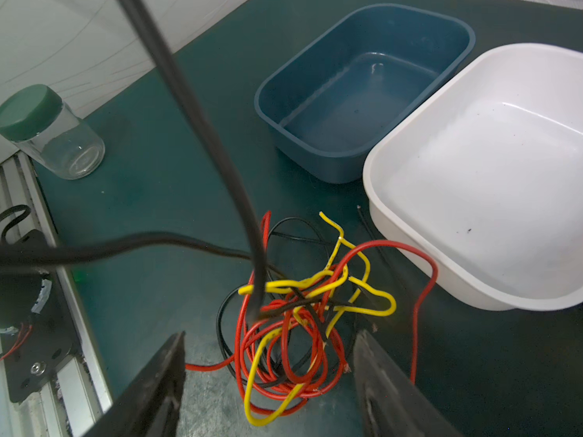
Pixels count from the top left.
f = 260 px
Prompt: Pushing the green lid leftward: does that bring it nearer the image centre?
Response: no

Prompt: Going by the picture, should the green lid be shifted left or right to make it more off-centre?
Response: left

